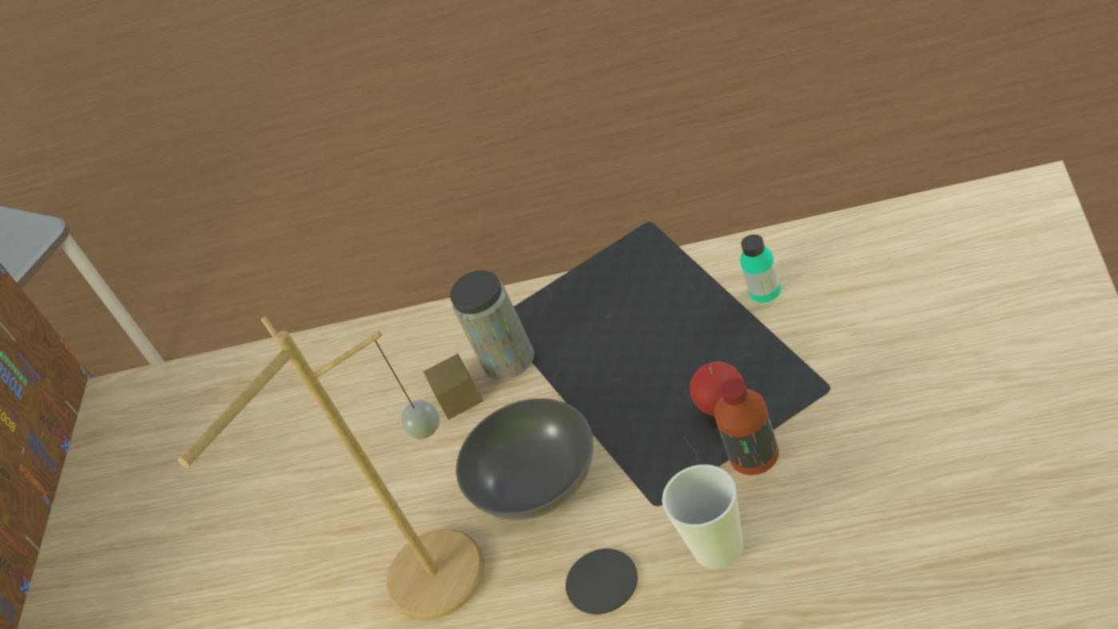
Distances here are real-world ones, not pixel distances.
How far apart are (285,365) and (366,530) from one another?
36.6cm

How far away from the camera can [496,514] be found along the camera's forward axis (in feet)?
5.690

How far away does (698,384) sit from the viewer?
1779 mm

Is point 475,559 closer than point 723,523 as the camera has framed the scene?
No

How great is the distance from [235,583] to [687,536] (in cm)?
62.9

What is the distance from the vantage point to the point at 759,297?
1914 millimetres

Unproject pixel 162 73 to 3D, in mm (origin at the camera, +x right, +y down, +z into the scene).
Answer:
(-1142, -696, 4088)

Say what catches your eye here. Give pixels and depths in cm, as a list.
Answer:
- bowl (525, 459): 184.9 cm
- bottle (759, 270): 187.5 cm

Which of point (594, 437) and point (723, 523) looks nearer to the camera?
point (723, 523)

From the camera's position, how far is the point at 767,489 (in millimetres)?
1714

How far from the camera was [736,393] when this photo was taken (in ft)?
5.433

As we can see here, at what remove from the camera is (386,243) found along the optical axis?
3277 mm

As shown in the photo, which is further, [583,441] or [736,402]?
[583,441]

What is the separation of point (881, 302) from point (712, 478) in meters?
0.389

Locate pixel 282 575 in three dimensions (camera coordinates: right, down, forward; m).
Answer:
(-0.359, 0.338, 1.842)

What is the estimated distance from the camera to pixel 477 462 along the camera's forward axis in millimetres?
1834

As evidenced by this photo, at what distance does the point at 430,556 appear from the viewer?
5.698 ft

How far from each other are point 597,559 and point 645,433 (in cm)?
19.4
